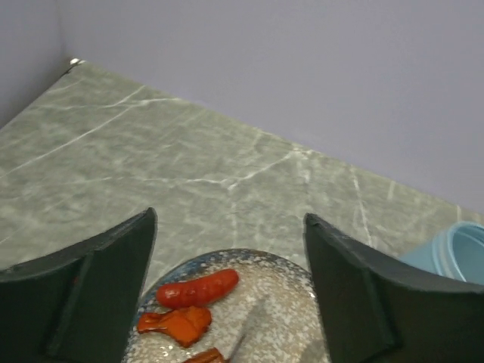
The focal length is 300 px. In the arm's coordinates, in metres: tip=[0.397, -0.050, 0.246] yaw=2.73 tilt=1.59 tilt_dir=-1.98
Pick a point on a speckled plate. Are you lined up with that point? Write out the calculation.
Speckled plate: at (286, 334)
Going straight down, the gripper lands at: (175, 322)
Gap right in the picture ≈ 0.131 m
Gap up in the picture ≈ 0.006 m, ignoring height (the point only appears below the landing spot because of the viewpoint)
Picture right, in the arm's axes = (cos(yaw), sin(yaw)) = (cos(2.73), sin(2.73)) = (-0.916, 0.400)
Picture up, in the arm's axes = (-sin(yaw), cos(yaw)) = (-0.400, -0.916)
Move = gap right * picture right + gap up * picture up = 0.131 * (-0.916, 0.400) + 0.006 * (-0.400, -0.916) = (-0.122, 0.047) m
Goal = tip + move = (0.397, -0.050) + (-0.122, 0.047) = (0.275, -0.003) m
Distance to move = sqrt((-0.122)^2 + 0.047^2) = 0.131 m
Lined up (within 0.02 m)? 0.131 >= 0.02, so no
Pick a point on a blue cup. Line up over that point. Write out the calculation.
Blue cup: at (448, 262)
Going straight down, the gripper lands at: (175, 322)
Gap right in the picture ≈ 0.242 m
Gap up in the picture ≈ 0.047 m
Picture right, in the arm's axes = (cos(yaw), sin(yaw)) = (cos(2.73), sin(2.73)) = (-0.916, 0.400)
Picture up, in the arm's axes = (-sin(yaw), cos(yaw)) = (-0.400, -0.916)
Move = gap right * picture right + gap up * picture up = 0.242 * (-0.916, 0.400) + 0.047 * (-0.400, -0.916) = (-0.240, 0.054) m
Goal = tip + move = (0.397, -0.050) + (-0.240, 0.054) = (0.157, 0.004) m
Distance to move = sqrt((-0.240)^2 + 0.054^2) = 0.246 m
Lined up to begin with (within 0.02 m)? 0.246 >= 0.02, so no
